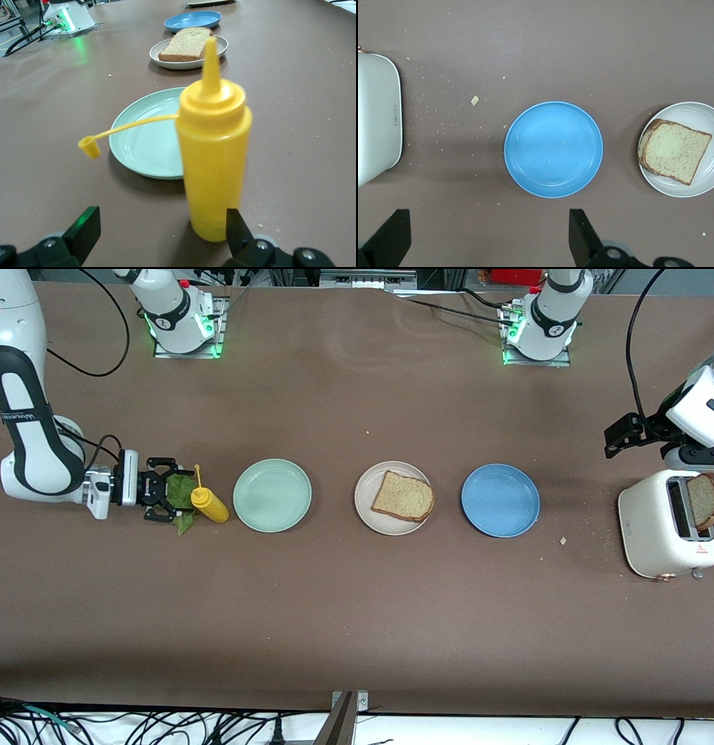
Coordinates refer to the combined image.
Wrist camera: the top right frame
how much to nudge the hand left or right for the blue plate at (x=553, y=149)
(A) 0.105 m right
(B) 0.105 m left
(A)
Q: fingertip offset to the white toaster at (x=363, y=120) in gripper frame?
(A) 0.206 m left, 0.030 m up, 0.240 m forward
(B) 0.206 m right, 0.030 m up, 0.240 m forward
(C) 0.206 m right, 0.030 m down, 0.240 m forward
(D) 0.206 m left, 0.030 m down, 0.240 m forward
(A)
What distance is the blue plate at (x=553, y=149) from the camera at?
(A) 0.950 m
(B) 1.623 m
(C) 2.775 m
(D) 0.556 m
(D)
